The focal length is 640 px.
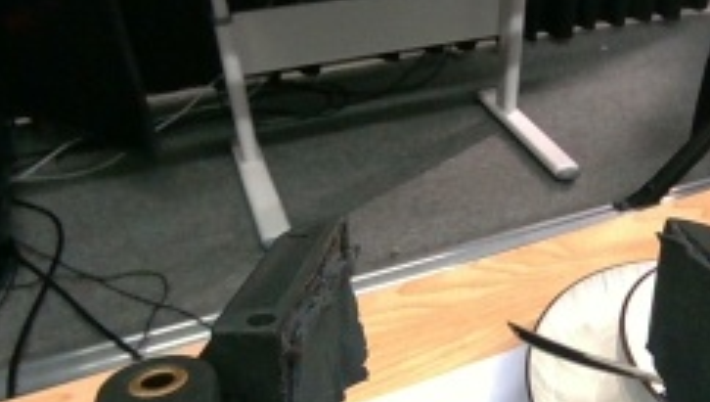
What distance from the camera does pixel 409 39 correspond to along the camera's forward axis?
168.6cm

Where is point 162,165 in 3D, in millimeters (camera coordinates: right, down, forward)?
(-498, -89, 1786)

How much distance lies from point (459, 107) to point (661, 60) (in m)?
0.807

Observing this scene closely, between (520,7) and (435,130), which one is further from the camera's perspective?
(435,130)

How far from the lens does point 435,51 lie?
2.270 meters

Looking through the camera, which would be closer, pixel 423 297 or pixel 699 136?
pixel 423 297

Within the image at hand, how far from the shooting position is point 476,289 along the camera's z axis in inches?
16.27

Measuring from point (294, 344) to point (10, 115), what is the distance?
2.078m

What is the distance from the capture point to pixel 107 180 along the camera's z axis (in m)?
1.750

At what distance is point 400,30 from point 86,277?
36.96 inches

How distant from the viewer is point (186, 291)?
1.361 meters

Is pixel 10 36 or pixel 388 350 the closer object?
pixel 388 350

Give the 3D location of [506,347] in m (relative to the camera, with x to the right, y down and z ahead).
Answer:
(0.091, 0.088, 0.368)

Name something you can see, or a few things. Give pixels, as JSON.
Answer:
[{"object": "spoon", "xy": [567, 353]}]

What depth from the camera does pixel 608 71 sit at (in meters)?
2.075

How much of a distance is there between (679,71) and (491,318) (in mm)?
1999

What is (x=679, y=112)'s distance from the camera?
1.817 metres

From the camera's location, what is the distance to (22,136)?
6.480 ft
